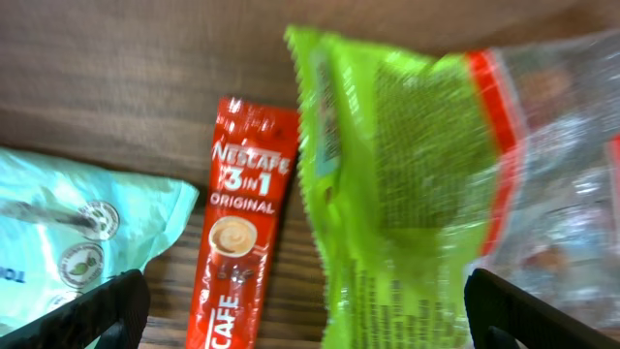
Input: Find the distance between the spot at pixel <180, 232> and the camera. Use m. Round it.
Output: It's about 0.12m away.
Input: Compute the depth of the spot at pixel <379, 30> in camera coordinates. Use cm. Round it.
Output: It's 13cm away.
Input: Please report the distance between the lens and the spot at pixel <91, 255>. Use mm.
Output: The depth is 106mm.
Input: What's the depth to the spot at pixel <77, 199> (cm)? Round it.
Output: Around 11cm.
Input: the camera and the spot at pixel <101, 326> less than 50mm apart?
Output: nope
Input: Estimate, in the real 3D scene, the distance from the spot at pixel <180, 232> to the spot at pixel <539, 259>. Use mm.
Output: Roughly 151mm.
